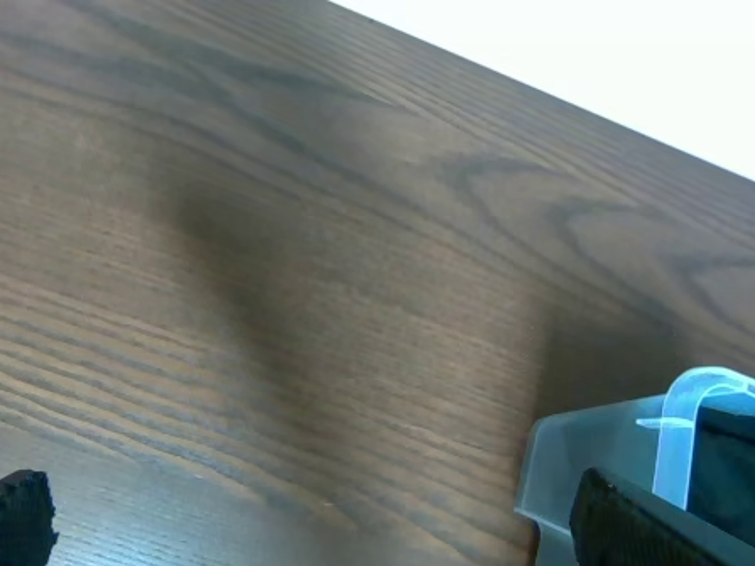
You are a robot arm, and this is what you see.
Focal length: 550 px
**Question:** How far is it, along the gripper's heading, from the fingertips to the container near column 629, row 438?
**Answer:** 14.0 cm.

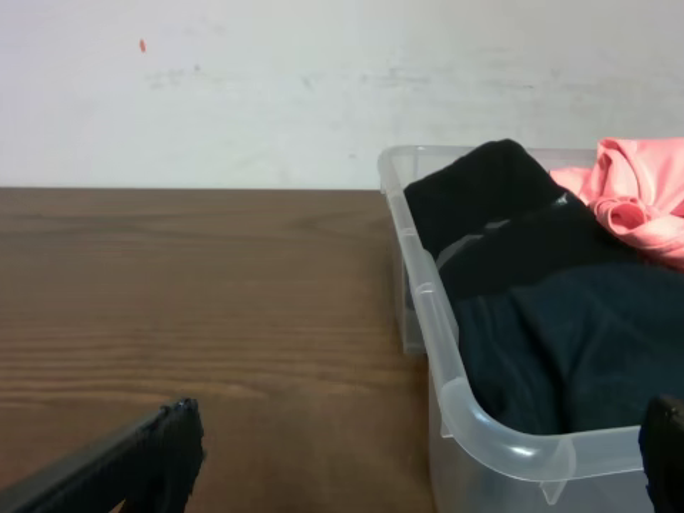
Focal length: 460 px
**Question:** How far is it, along the gripper's heading, from the fingertips to the container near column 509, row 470?
**Answer:** 2.5 cm.

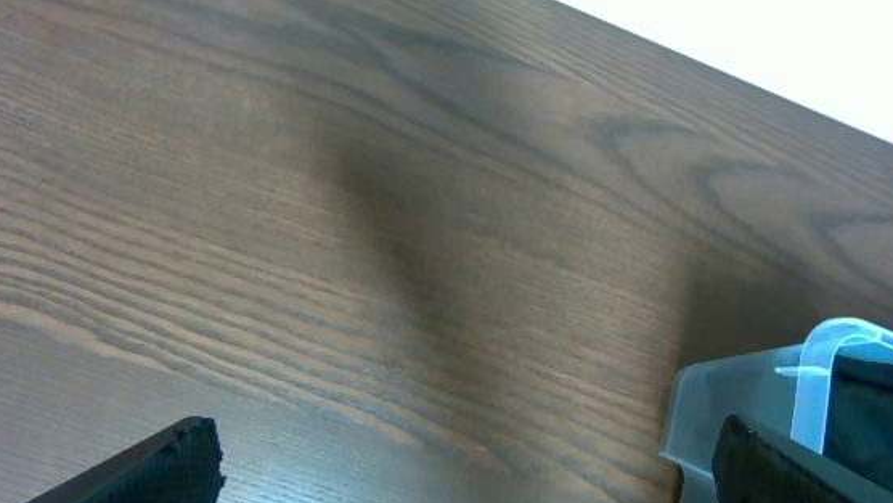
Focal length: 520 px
**Question:** How far is it, along the gripper's heading, from the fingertips to the container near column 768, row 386?
**Answer:** 14.1 cm.

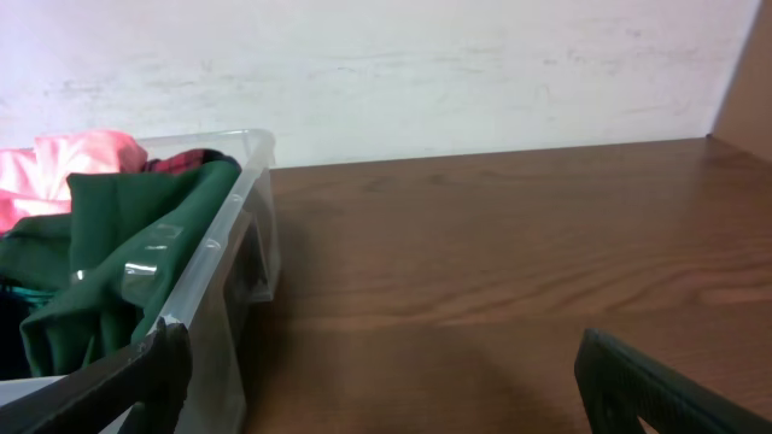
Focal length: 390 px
**Question:** How far is it, along the gripper's heading, from the fingertips to the green cloth near column 135, row 247?
**Answer:** 9.4 cm.

